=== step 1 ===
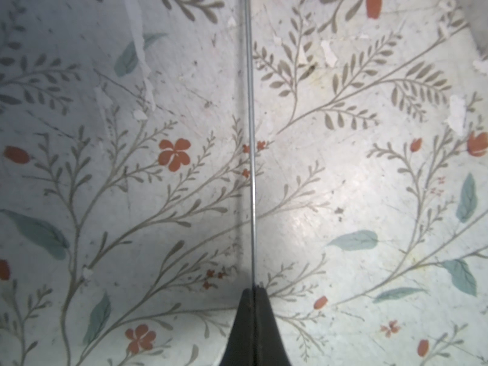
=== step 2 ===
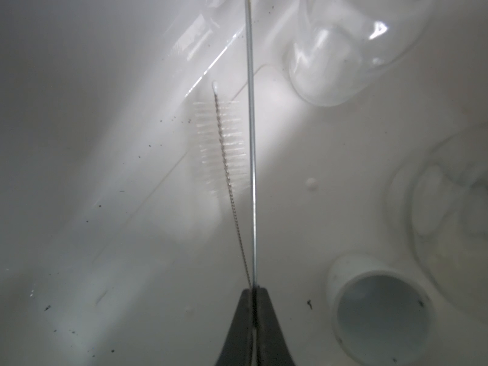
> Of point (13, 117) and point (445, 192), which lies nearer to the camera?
point (445, 192)
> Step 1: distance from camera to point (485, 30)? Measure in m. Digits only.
0.085
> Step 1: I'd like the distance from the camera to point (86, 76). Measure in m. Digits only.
0.084
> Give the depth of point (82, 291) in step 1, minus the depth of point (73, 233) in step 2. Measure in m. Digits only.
-0.044
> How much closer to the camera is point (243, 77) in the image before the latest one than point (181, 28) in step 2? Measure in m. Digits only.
0.039
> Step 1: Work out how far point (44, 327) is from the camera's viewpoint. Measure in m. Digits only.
0.101
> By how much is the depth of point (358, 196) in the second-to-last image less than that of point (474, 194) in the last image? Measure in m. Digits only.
0.020
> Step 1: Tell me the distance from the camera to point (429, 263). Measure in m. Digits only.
0.104
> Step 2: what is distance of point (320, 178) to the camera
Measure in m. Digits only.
0.126
